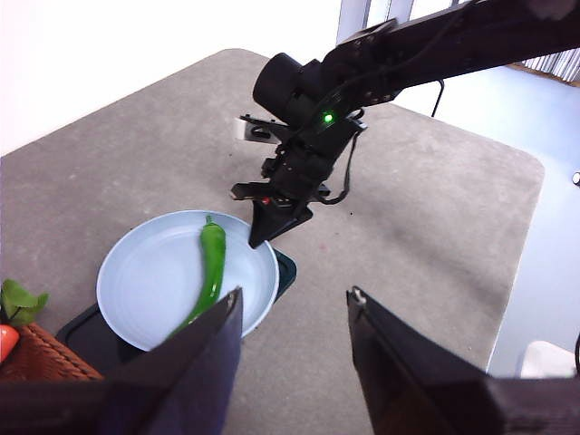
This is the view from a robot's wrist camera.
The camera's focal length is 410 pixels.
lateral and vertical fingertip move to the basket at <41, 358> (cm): left by 24.7; down by 19.6
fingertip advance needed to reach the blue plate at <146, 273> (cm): 34.2
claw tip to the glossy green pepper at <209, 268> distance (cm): 39.6
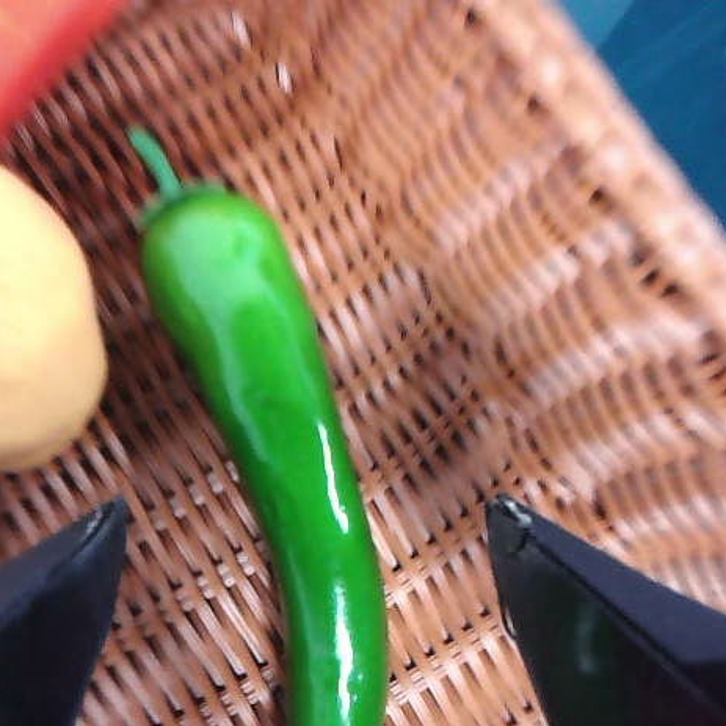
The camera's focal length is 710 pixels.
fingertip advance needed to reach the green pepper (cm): 2.0
